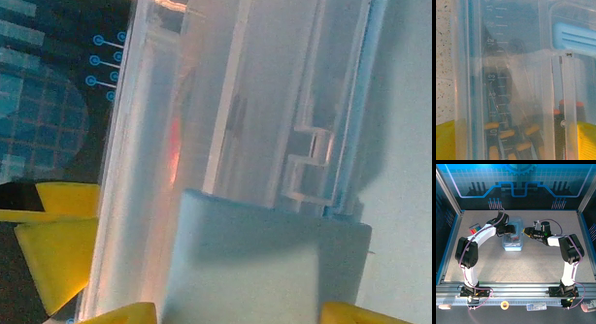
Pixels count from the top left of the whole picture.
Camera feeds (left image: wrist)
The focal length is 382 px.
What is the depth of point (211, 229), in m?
0.09
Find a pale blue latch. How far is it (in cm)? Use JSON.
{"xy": [256, 304], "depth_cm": 8.7}
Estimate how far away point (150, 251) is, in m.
0.10
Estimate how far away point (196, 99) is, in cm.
10.5
